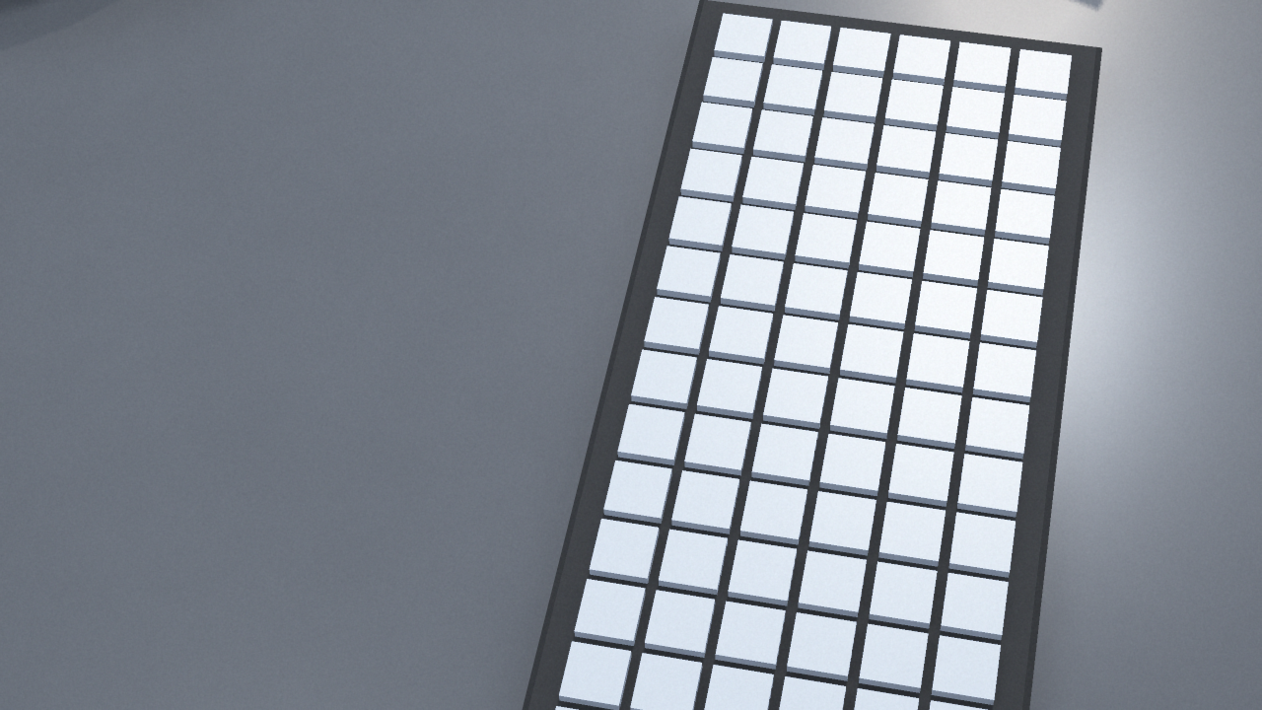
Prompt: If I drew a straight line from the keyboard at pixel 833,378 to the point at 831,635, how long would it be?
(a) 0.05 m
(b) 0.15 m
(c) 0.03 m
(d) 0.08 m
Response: (d)

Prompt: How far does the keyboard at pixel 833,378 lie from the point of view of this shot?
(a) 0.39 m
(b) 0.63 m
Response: (b)

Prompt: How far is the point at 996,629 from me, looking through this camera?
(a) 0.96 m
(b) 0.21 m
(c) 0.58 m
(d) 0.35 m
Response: (c)

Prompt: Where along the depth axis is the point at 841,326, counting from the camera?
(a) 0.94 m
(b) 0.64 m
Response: (b)

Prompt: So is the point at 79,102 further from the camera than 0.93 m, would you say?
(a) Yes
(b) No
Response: (b)

